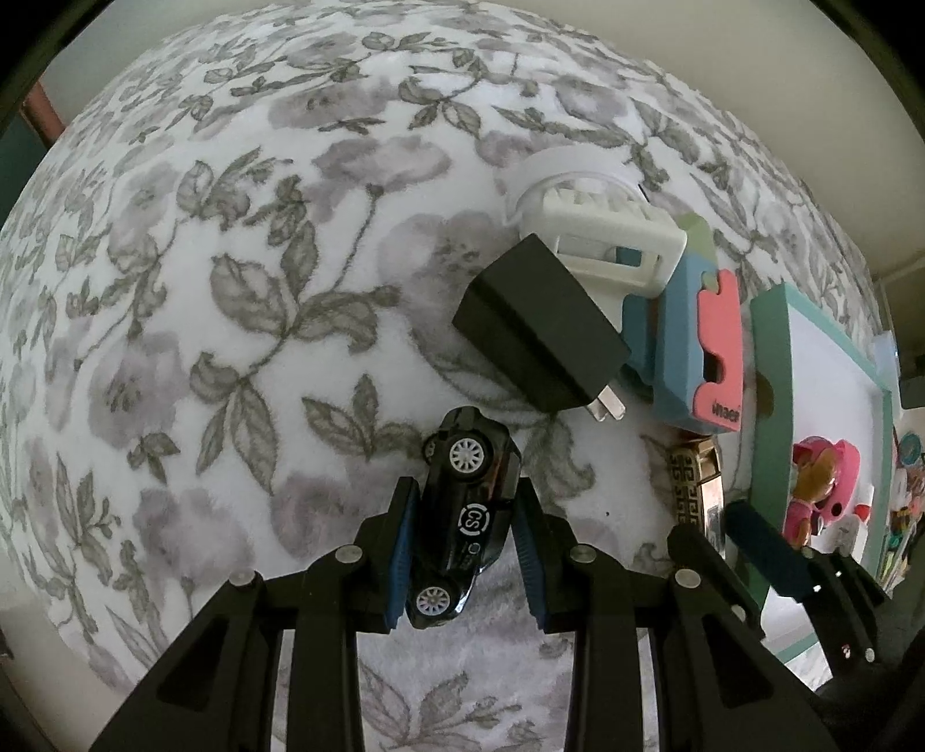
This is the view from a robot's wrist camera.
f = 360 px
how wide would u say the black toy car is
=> ~2.8 centimeters
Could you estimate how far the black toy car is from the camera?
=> ~9.8 centimeters
